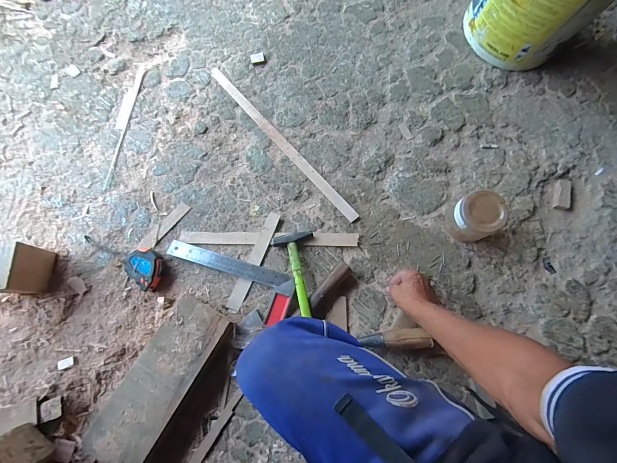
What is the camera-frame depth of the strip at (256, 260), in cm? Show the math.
Edges: (276, 213), (231, 311)
Real span across the line of sight: about 24.7 cm
Span in the image = sqrt((276 - 231)^2 + (311 - 213)^2) = 108 px
Focal length: about 310 px
Distance from the camera = focal length * real span / span in the image = 310 * 24.7 / 108 = 70.9 cm
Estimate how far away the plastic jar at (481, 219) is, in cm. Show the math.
Edges: (445, 215), (508, 215)
Real span across the line of sight: about 13.7 cm
Span in the image = 508 - 445 = 63 px
Distance from the camera = focal length * real span / span in the image = 310 * 13.7 / 63 = 67.4 cm
